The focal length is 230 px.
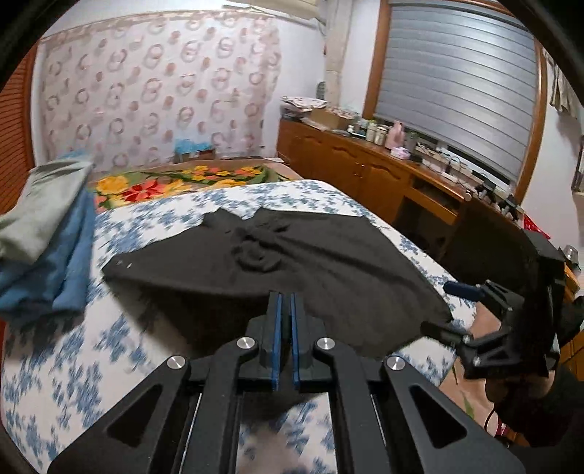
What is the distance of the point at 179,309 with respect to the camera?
0.196m

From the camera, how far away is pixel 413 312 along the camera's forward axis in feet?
0.776

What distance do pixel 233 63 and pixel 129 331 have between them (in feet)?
6.784

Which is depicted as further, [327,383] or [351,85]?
[351,85]

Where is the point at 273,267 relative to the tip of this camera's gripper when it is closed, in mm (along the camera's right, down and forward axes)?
(-13, -12, 130)

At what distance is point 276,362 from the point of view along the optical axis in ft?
0.229

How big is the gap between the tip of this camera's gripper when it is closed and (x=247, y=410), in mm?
93

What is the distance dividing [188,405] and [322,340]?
2.08 inches

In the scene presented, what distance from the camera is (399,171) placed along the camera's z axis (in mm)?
1196

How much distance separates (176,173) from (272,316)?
1.241 meters

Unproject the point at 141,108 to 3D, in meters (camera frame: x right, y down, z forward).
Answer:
(-1.148, -1.106, 1.274)

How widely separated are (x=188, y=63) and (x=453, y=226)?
2069mm

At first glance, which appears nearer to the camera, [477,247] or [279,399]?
[279,399]

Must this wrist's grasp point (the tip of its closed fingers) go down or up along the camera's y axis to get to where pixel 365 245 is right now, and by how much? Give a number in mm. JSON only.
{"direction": "up", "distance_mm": 37}

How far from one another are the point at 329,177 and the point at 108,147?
6.029 feet

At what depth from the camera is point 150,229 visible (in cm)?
29.0

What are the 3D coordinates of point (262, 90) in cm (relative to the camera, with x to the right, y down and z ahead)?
(-20.5, -140.9, 168.1)

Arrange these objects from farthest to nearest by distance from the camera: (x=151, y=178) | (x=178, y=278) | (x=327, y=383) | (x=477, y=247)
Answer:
(x=151, y=178)
(x=477, y=247)
(x=178, y=278)
(x=327, y=383)

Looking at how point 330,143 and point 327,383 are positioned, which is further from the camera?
point 330,143

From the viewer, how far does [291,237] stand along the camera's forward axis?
0.306 m

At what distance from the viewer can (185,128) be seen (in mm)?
1580

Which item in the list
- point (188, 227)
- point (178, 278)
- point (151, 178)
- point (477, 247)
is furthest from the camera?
point (151, 178)

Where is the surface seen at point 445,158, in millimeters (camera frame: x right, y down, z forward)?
(1122, -629, 1211)

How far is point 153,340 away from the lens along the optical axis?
16.7 cm

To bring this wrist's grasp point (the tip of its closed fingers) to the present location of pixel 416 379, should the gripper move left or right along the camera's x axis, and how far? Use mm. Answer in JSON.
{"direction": "right", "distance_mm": 42}

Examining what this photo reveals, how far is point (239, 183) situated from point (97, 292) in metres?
0.971

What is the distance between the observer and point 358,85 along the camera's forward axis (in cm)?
154.8
